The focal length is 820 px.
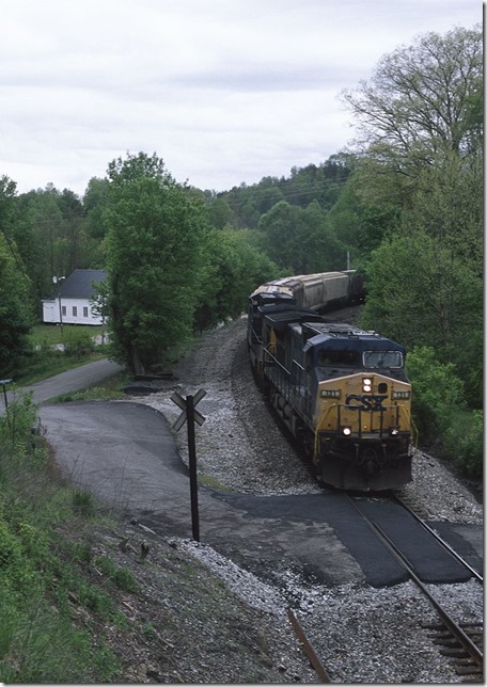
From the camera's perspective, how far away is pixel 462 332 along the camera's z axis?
3328 cm

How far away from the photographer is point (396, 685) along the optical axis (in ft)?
31.3

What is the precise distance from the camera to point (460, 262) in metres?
33.7

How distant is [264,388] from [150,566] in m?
18.4

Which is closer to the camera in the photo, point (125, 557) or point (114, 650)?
point (114, 650)

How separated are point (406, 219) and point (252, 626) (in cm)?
3092

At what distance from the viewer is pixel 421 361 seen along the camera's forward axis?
1095 inches

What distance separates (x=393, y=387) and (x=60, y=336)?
2244 inches

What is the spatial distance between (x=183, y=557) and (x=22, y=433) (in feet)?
23.2

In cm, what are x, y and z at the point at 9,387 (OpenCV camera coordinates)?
(-1056, 200, 3688)

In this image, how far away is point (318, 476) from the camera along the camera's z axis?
19.6 m

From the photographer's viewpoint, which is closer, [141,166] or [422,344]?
[422,344]

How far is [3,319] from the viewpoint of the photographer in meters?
51.1

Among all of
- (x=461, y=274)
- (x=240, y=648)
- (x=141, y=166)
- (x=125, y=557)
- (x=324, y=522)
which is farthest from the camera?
(x=141, y=166)

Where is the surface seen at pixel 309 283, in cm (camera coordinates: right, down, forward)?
(375, -344, 4675)

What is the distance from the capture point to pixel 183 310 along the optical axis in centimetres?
4019

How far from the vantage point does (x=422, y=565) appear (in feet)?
47.3

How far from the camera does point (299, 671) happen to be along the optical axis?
1052 centimetres

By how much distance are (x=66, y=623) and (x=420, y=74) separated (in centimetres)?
4407

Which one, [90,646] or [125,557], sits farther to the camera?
[125,557]

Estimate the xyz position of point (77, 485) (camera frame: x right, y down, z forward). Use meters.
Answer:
(-3.56, 3.06, 17.58)

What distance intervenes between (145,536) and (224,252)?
53826 millimetres

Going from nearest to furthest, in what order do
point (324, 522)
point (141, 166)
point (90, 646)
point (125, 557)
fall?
point (90, 646), point (125, 557), point (324, 522), point (141, 166)
